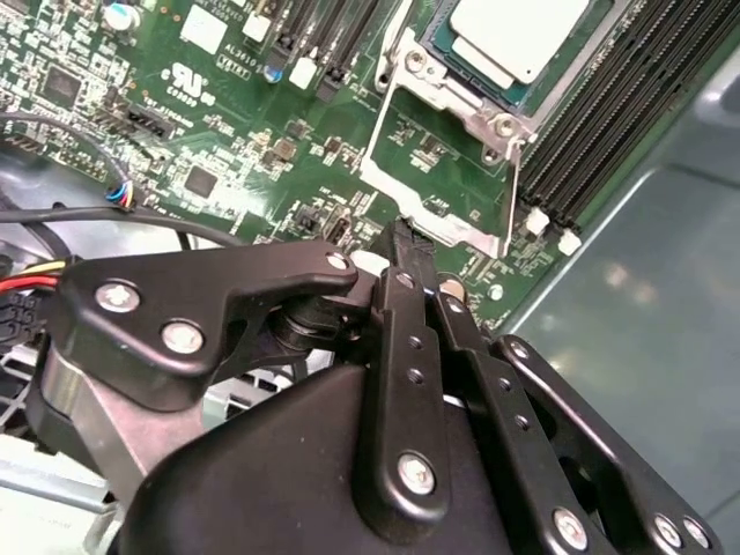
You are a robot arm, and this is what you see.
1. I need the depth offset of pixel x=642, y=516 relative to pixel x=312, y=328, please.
-31 millimeters.
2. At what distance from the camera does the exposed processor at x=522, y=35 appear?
171 millimeters.
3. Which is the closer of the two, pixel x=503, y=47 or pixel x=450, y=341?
Pixel x=450, y=341.
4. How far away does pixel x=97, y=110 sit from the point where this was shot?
173 millimeters.
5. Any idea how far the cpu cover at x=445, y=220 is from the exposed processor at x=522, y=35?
79 millimeters.
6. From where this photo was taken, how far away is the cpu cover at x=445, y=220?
210 millimeters.
